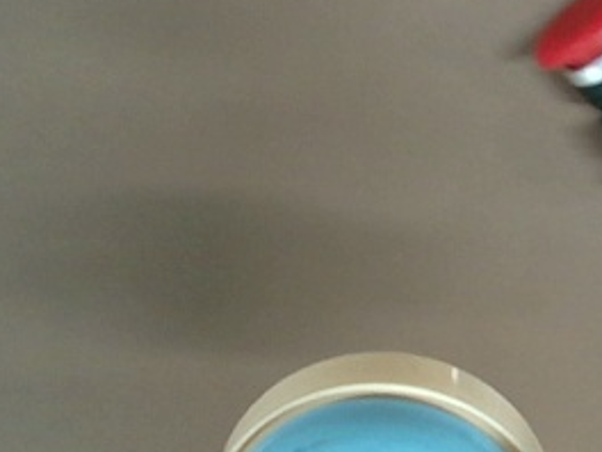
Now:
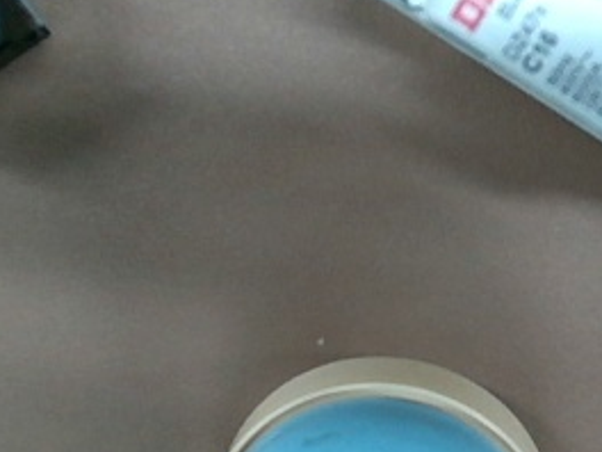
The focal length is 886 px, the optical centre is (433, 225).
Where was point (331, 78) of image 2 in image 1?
out of view
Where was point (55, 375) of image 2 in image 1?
out of view
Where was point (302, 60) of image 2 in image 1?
out of view
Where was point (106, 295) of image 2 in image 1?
out of view
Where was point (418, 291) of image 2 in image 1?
out of view
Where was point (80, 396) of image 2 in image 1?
out of view
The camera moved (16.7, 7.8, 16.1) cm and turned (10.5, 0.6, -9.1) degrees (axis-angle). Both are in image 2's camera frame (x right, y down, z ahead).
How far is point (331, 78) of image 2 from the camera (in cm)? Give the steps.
Match in image 1: out of view, so can't triangulate
Estimated depth ≈ 15.3 cm
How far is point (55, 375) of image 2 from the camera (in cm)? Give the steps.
Match in image 1: out of view, so can't triangulate
Estimated depth ≈ 16.4 cm
